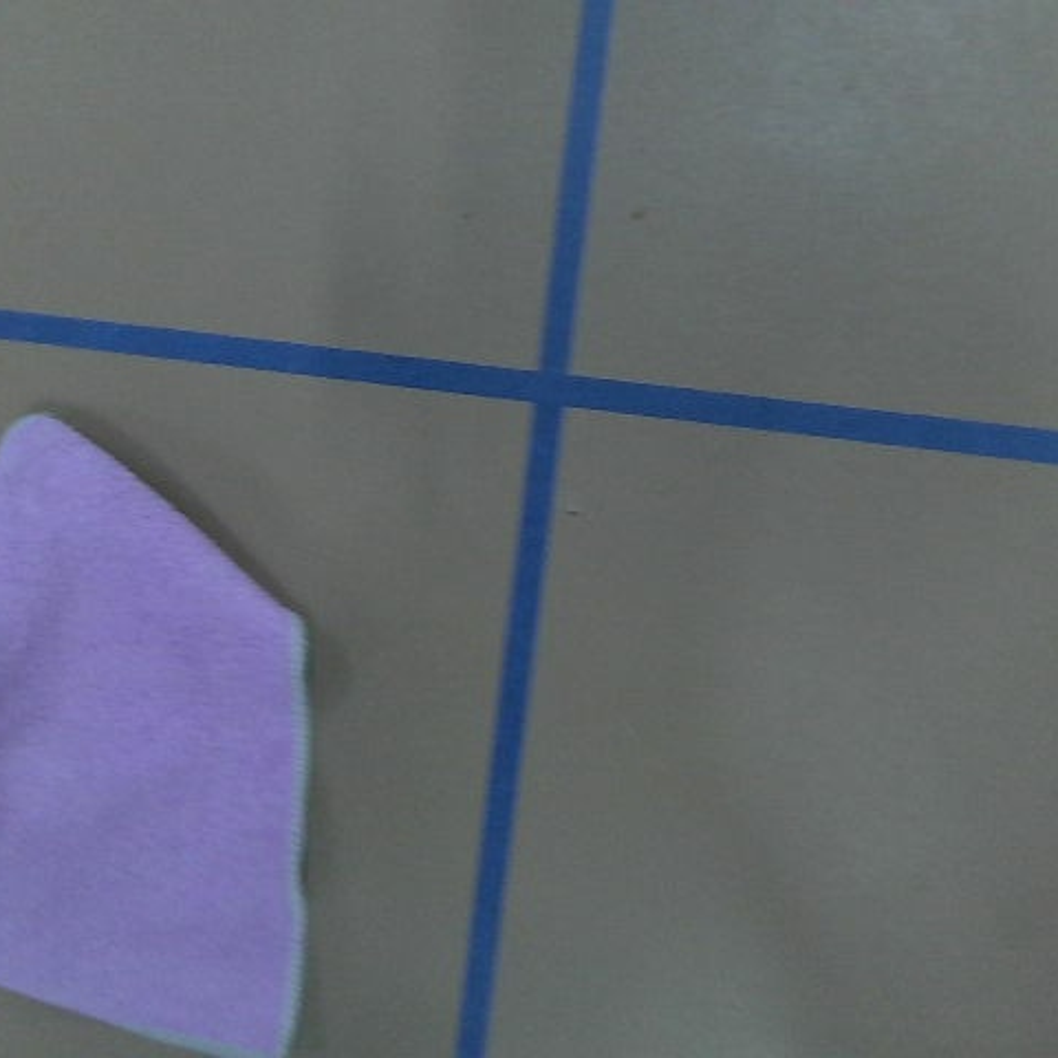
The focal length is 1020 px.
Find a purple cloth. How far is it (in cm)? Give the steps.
Location: (84, 821)
Opposite edges: (74, 1008), (114, 463)
Size in pixels = sqrt((114 - 74)**2 + (1008 - 463)**2) = 546 px
True size ~ 18.4 cm
Distance = focal length * true size / size in pixels = 1020 * 18.4 / 546 = 34.4 cm
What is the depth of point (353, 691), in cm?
33.8
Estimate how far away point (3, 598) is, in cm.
32.3
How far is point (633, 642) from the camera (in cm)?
32.4
